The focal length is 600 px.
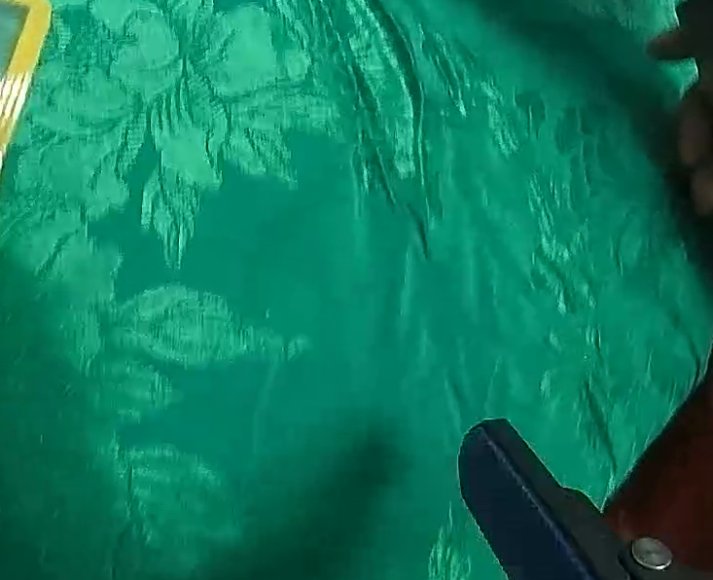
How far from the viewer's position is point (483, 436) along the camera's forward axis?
11.2 cm

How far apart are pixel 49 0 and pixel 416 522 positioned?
16.0cm

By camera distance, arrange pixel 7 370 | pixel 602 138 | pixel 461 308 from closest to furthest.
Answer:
1. pixel 7 370
2. pixel 461 308
3. pixel 602 138

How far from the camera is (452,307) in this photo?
0.156m

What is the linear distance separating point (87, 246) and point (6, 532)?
0.064 metres

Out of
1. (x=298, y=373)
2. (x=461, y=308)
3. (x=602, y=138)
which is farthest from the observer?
(x=602, y=138)

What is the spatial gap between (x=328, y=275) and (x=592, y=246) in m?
0.097

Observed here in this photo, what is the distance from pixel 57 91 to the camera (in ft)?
0.395

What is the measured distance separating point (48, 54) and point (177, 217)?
0.170 ft

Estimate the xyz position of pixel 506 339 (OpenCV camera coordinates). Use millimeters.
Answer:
(42, 14, 163)

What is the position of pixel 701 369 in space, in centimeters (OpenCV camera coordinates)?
(13.9, 3.2, 20.9)

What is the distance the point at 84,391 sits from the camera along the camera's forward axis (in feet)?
0.368

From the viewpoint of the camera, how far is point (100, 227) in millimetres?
120

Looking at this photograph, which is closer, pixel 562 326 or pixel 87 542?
pixel 87 542

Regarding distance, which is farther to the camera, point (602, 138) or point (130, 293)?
point (602, 138)

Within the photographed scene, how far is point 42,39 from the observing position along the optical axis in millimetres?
113

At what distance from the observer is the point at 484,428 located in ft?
0.373

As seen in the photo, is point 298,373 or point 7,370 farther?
point 298,373

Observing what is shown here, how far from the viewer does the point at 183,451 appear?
0.392ft

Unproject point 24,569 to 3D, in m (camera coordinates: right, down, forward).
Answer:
(-0.064, 0.059, 0.100)

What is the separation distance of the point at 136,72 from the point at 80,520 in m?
0.103

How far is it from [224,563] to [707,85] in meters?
0.220

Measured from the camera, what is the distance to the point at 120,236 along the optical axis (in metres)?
0.121
